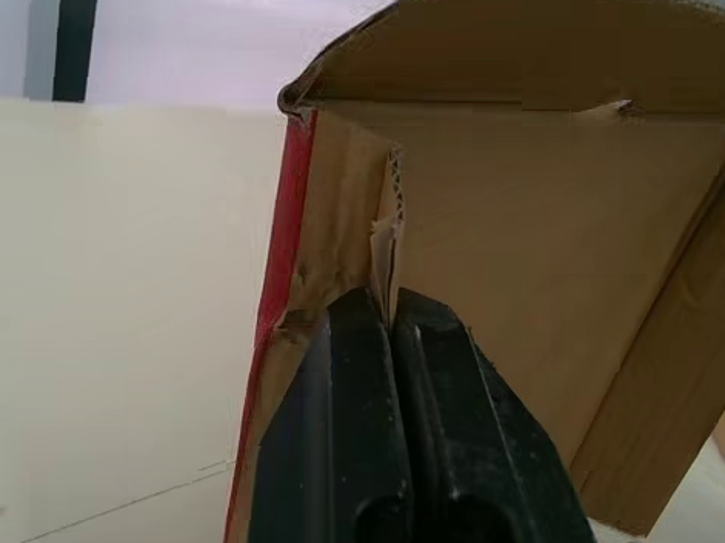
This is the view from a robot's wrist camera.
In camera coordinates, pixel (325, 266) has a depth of 0.099 m.
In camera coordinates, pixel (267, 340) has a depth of 0.105 m.
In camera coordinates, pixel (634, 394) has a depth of 0.268 m.
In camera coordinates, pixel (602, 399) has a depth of 0.275 m.
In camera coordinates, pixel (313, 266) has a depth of 0.099 m.
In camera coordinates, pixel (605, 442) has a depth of 0.276 m.
